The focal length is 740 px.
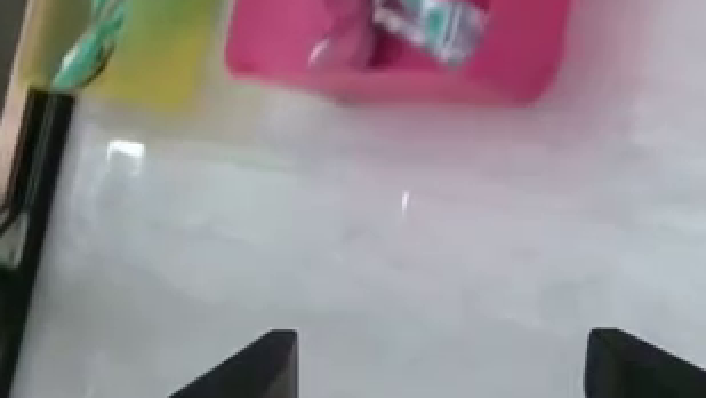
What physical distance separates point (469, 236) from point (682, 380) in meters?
0.285

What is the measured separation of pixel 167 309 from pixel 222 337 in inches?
2.87

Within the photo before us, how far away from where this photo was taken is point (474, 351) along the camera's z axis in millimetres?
353

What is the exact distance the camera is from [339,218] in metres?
0.437

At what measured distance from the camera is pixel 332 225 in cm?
43.9

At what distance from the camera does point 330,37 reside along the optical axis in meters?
0.424

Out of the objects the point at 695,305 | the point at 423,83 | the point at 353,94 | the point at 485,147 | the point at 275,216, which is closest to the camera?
the point at 695,305

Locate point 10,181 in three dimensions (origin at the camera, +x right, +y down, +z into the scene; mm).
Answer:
(-343, -16, 745)

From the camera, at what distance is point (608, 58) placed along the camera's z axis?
333mm

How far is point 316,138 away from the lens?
464 millimetres

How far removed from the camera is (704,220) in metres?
0.290

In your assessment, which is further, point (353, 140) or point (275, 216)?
point (275, 216)

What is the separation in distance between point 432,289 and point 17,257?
1.598ft

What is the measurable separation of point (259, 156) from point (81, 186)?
0.259 meters

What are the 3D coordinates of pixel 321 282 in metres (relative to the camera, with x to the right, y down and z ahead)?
(-0.019, 0.050, 0.438)

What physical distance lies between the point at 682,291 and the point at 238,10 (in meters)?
0.283

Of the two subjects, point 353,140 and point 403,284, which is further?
point 353,140

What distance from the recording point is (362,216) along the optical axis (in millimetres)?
424

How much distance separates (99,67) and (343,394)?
1.047 ft

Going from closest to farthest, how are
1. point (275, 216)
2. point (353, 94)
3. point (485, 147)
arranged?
point (485, 147), point (353, 94), point (275, 216)

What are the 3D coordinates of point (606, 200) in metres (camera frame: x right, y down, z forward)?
(0.111, 0.001, 0.321)

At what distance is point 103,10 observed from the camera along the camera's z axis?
1.913ft

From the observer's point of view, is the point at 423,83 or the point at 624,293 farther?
the point at 423,83
